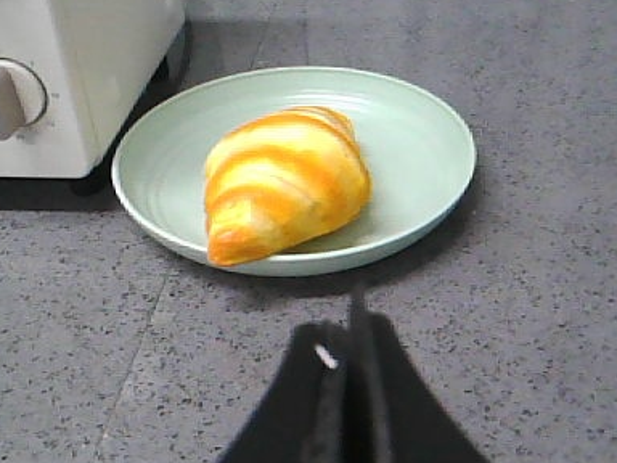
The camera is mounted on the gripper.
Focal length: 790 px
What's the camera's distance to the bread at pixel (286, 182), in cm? About 35.6 cm.
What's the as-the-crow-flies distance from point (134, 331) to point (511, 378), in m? Roughly 0.167 m.
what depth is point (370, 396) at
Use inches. Maybe 3.6 in.
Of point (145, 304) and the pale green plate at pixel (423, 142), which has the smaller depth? Pretty sure it's point (145, 304).
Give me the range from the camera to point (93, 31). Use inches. 15.8 in or so.
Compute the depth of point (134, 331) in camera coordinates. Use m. Somewhere near 0.365 m.
